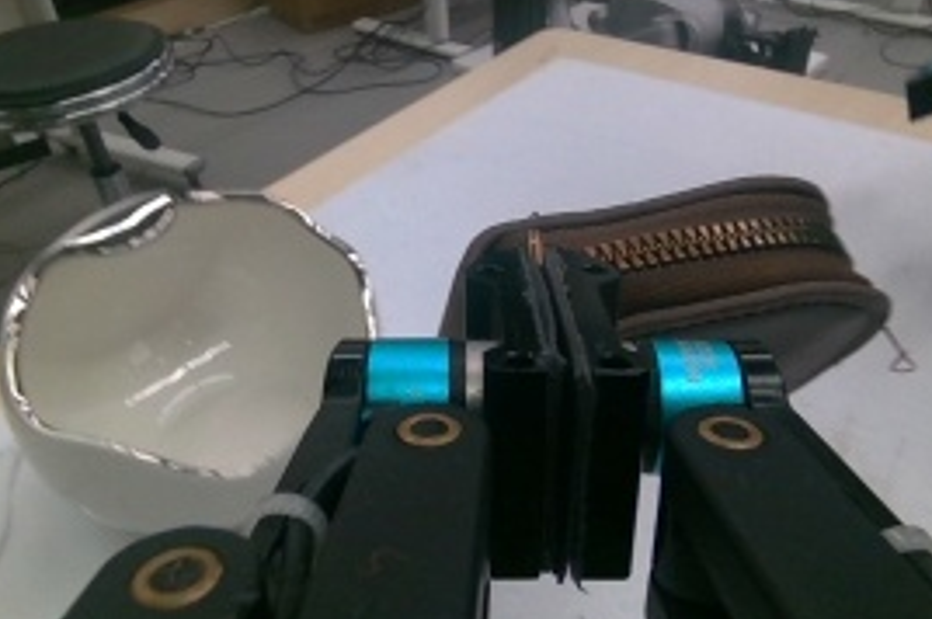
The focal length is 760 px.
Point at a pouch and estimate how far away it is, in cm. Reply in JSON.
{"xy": [704, 283], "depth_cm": 16.0}
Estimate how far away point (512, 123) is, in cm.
60.1
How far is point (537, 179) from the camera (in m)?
0.532
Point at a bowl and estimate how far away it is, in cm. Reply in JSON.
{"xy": [189, 349], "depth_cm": 33.1}
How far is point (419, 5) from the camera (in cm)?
280.8
